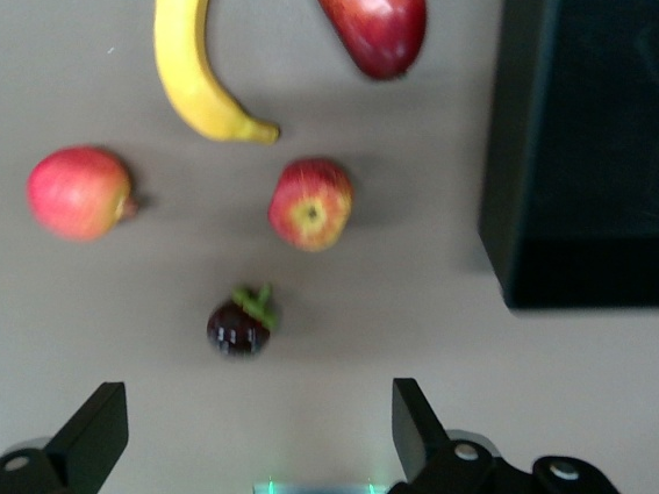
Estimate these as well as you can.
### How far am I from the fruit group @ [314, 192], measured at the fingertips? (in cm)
approximately 20.1 centimeters

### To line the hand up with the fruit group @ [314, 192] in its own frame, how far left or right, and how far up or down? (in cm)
right: 2.8 centimeters; up: 6.7 centimeters

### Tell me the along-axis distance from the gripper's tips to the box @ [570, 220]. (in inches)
approximately 9.5 inches

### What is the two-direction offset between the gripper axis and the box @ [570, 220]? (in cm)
right: 26.0 centimeters; up: 4.1 centimeters

